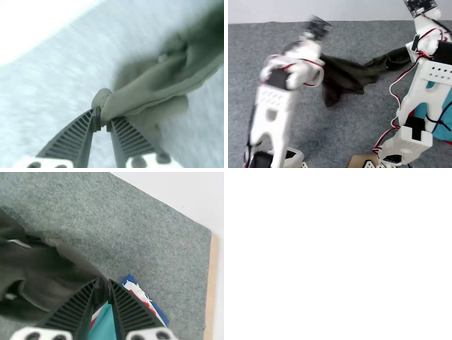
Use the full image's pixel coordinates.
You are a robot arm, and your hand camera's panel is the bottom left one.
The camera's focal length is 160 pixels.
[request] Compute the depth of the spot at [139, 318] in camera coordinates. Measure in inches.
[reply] Approximately 3.5 inches.
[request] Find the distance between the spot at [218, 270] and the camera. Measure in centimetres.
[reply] It's about 49.8 centimetres away.
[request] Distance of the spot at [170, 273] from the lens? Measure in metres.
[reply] Maybe 0.423 metres.
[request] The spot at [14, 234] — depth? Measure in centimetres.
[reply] Roughly 24.0 centimetres.
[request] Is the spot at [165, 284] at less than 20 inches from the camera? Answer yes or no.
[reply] yes
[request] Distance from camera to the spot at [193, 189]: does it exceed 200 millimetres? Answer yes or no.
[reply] yes
